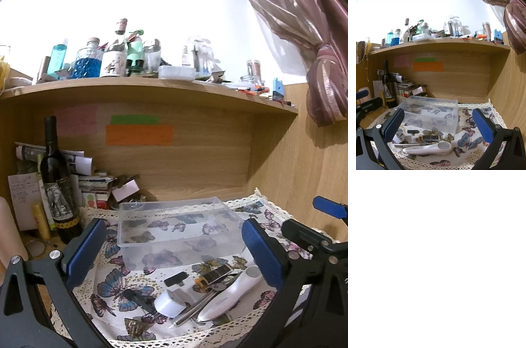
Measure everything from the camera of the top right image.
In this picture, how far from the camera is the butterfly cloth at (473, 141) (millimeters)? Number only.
219
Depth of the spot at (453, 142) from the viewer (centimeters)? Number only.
22.6
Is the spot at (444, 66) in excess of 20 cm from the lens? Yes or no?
Yes
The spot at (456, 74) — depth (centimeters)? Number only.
50.3
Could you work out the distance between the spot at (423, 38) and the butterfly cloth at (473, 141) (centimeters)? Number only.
41.2
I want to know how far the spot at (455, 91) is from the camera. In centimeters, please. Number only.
53.0
